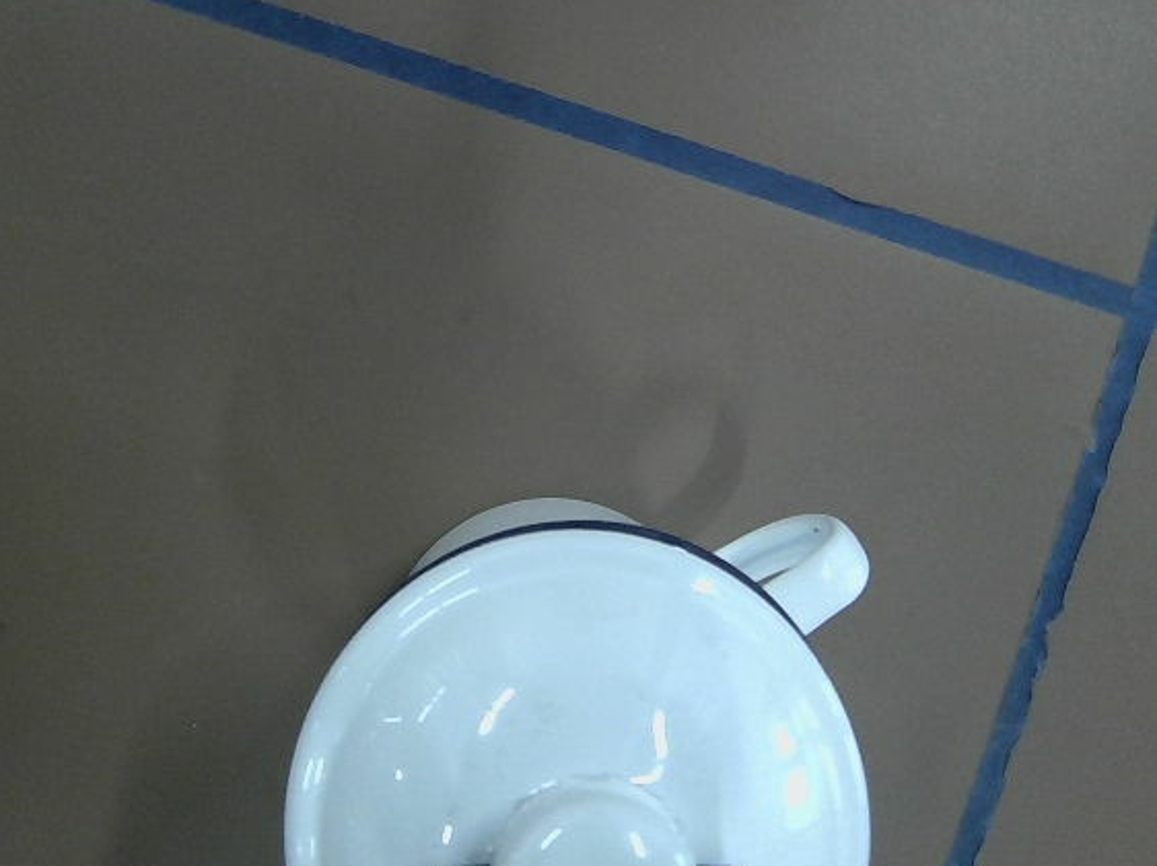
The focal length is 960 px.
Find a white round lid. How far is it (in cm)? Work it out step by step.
Pixel: (554, 655)
Edge pixels: (311, 709), (843, 709)
Span in the image = 843 - 311 = 532 px
Real span ~ 9.9 cm
Depth = focal length * real span / span in the image = 960 * 9.9 / 532 = 17.9 cm
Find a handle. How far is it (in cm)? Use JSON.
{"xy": [805, 558], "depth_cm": 22.6}
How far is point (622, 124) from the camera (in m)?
0.28
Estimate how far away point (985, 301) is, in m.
0.29
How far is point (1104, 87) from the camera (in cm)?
28.6
